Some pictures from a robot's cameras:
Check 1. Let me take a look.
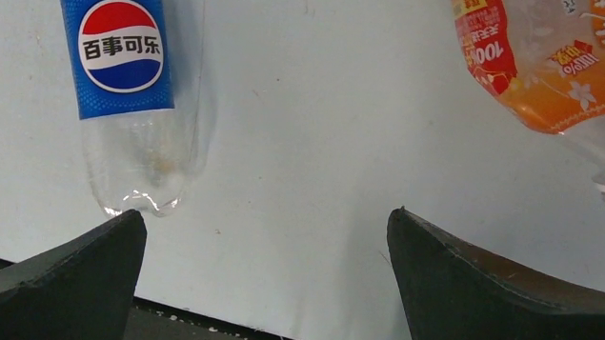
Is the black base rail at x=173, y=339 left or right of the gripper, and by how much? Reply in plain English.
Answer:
Around 2.9 inches left.
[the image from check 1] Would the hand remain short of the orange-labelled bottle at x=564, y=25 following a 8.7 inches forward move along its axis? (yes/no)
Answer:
no
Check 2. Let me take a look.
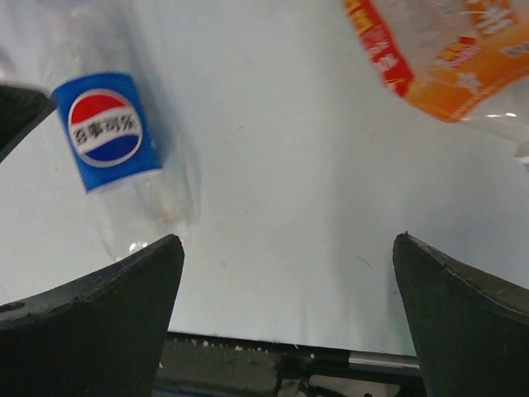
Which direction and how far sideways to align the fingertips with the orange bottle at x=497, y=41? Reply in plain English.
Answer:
Just about 4.2 inches right.
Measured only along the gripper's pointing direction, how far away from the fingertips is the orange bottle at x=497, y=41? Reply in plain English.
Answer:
That'd be 3.7 inches.
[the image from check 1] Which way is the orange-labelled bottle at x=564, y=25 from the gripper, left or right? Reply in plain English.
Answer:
The orange-labelled bottle at x=564, y=25? right.
